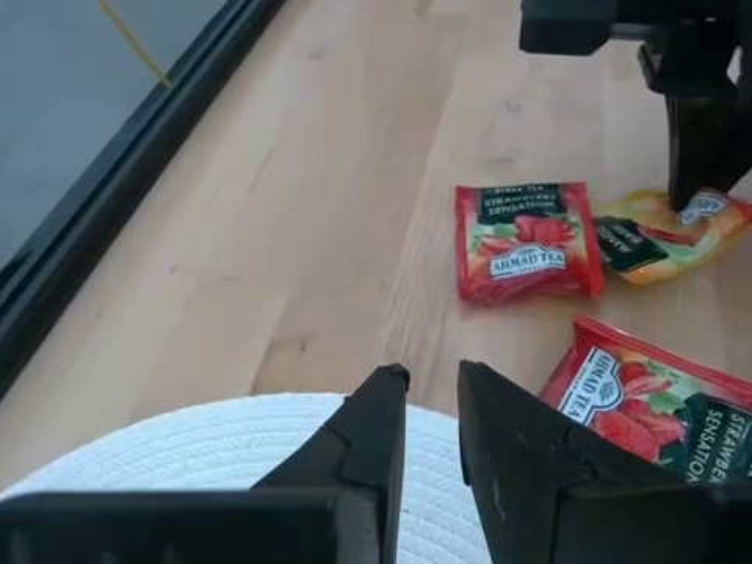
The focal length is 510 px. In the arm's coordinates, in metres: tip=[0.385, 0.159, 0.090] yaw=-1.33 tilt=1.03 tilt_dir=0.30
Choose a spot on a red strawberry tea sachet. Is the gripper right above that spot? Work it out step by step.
Red strawberry tea sachet: at (682, 414)
Where the gripper would land: (435, 500)
Error right in the image: about 0.089 m
Error up in the image: about 0.024 m
Image right, in the arm's axes = (cos(yaw), sin(yaw)) = (cos(-1.33), sin(-1.33)) = (0.238, -0.971)
Image up, in the arm's axes = (-sin(yaw), cos(yaw)) = (0.971, 0.238)
Move = error right * image right + error up * image up = 0.089 * (0.238, -0.971) + 0.024 * (0.971, 0.238) = (0.044, -0.081) m
New position = tip + move = (0.385, 0.159) + (0.044, -0.081) = (0.429, 0.078) m
Length of the move = sqrt(0.044^2 + (-0.081)^2) = 0.092 m
Lined up (within 0.02 m)? 0.092 >= 0.02, so no
